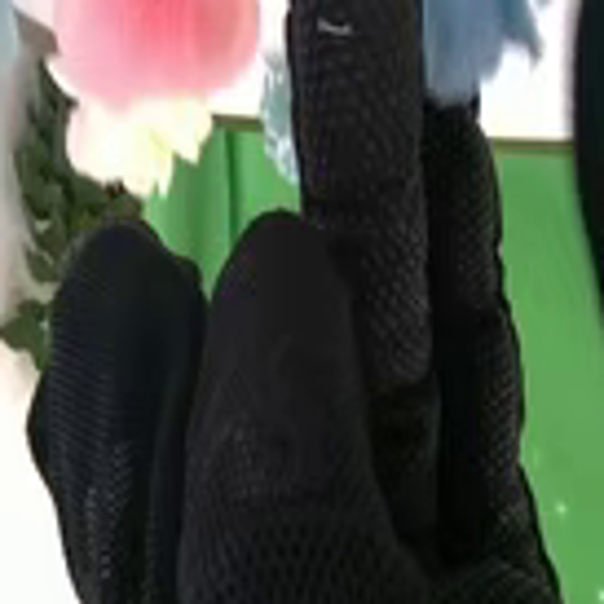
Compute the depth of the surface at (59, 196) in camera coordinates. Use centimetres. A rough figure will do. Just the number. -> 270
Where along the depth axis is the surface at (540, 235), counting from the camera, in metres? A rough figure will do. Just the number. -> 1.09
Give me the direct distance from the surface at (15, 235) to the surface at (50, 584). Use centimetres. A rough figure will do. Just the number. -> 120
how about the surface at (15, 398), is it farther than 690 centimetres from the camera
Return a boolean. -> false
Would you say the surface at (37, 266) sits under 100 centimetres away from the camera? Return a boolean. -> false
